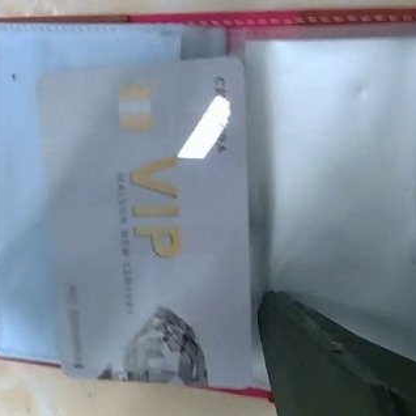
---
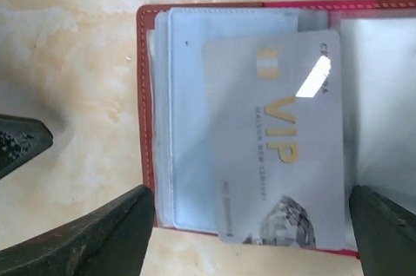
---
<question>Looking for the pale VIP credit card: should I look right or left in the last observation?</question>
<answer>right</answer>
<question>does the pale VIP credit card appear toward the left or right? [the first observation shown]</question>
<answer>left</answer>
